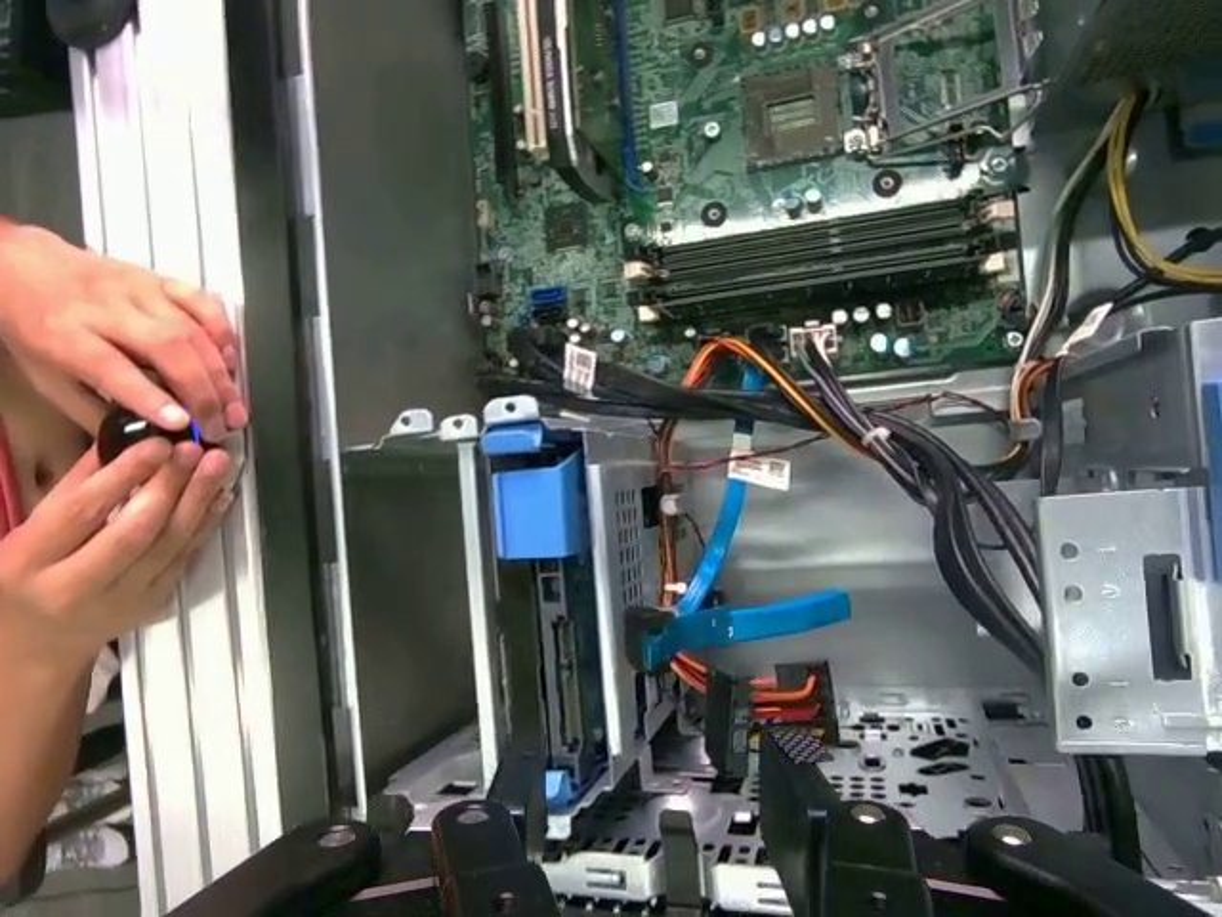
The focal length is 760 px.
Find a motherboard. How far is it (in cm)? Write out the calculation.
Pixel: (787, 172)
Edge pixels: (478, 190), (1018, 190)
Apparent size = 1018 - 478 = 540 px
True size ≈ 24.7 cm
Depth = focal length × true size / apparent size = 760 × 24.7 / 540 = 34.8 cm
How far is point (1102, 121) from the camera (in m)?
0.30
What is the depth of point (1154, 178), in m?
0.30
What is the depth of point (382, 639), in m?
0.28
